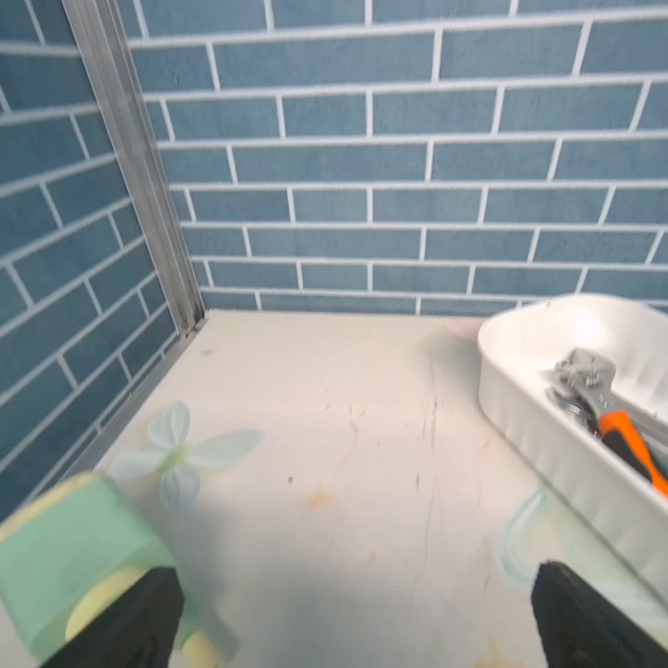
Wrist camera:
[request] What's the spacing between the jaw tips and the orange-handled adjustable wrench at (630, 443) in inches?
[reply] Around 10.5 in, I'd say.
[request] How far do I need to slide sideways to line up with the mint-green block at (64, 555) in inches?
[reply] Close to 4.9 in left.
[request] What's the camera's distance to the mint-green block at (64, 555) in inches?
[reply] Its depth is about 6.3 in.
